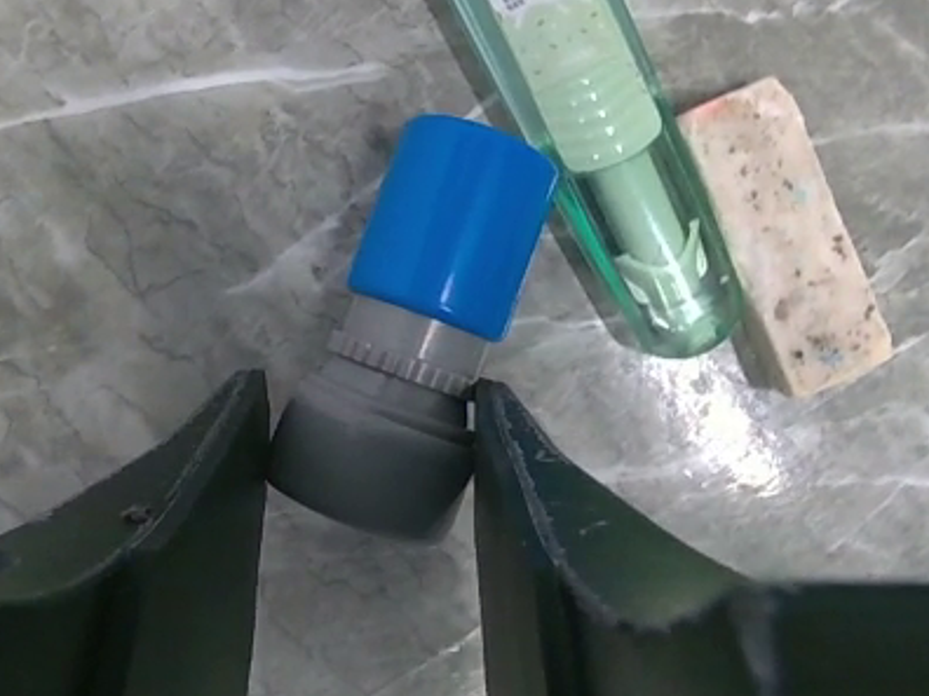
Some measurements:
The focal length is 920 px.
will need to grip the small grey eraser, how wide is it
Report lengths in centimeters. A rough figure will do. 2 cm
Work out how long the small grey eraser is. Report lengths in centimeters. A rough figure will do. 5 cm
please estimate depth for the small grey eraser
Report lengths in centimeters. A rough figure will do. 16 cm
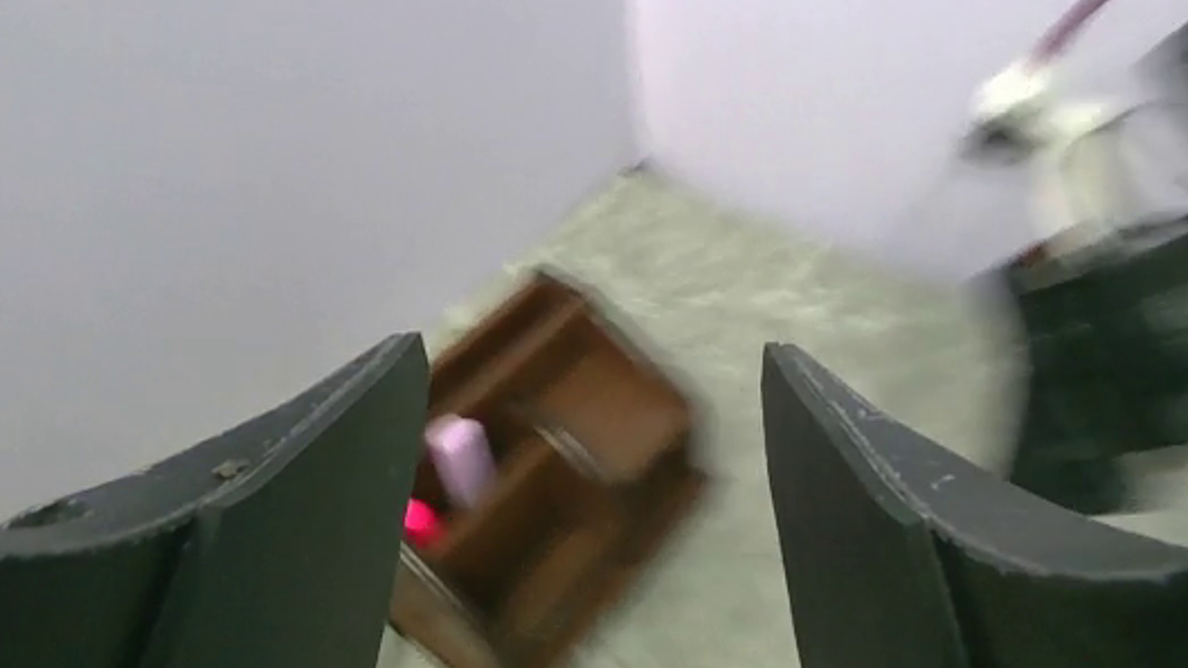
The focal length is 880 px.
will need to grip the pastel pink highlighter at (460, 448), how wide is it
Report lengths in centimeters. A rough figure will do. 3 cm
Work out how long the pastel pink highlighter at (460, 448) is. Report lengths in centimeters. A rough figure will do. 5 cm
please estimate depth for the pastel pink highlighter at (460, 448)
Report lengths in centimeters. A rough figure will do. 48 cm
